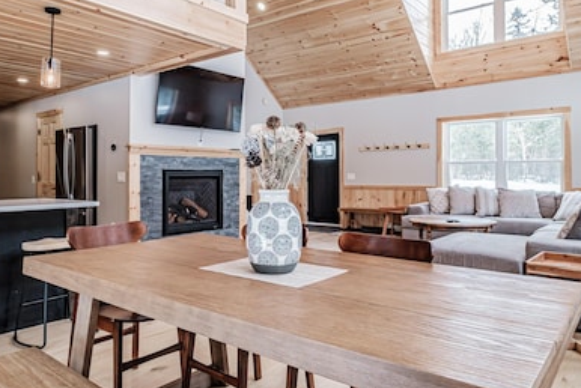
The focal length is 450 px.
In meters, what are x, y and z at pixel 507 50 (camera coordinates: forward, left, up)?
(6.55, -3.25, 2.16)

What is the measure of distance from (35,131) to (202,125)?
10.00 feet

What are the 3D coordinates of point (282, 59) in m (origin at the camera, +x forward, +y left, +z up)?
(8.05, 0.15, 2.47)

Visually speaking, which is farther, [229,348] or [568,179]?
[568,179]

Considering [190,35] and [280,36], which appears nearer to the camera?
[190,35]

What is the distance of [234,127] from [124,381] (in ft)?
15.1

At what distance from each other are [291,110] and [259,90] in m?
0.83

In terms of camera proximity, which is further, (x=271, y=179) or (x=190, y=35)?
(x=190, y=35)

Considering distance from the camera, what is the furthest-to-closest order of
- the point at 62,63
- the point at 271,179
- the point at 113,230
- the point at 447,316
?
the point at 62,63 → the point at 113,230 → the point at 271,179 → the point at 447,316

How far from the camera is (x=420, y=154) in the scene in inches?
305

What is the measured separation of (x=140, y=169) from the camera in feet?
18.5

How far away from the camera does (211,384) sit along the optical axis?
2462 mm

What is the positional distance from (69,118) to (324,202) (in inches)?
191

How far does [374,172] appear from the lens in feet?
27.4

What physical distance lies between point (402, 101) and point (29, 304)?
6.45m

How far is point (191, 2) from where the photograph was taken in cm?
362

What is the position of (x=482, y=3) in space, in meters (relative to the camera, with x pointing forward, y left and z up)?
(6.76, -2.98, 2.97)

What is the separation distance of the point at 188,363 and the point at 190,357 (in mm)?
26

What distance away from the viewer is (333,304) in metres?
1.21

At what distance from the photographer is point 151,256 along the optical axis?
189 centimetres

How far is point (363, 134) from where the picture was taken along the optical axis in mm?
8426

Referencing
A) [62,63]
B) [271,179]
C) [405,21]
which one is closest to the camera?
[271,179]

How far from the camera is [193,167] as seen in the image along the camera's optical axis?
625 cm
